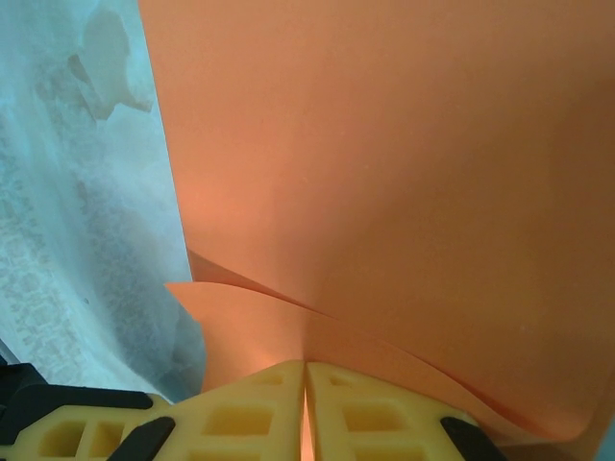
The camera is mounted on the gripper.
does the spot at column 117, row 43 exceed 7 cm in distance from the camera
yes
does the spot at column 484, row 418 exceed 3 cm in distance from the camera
yes
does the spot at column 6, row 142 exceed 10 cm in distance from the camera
yes
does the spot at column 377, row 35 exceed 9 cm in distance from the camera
no
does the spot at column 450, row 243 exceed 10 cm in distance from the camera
no
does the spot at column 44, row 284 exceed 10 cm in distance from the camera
yes
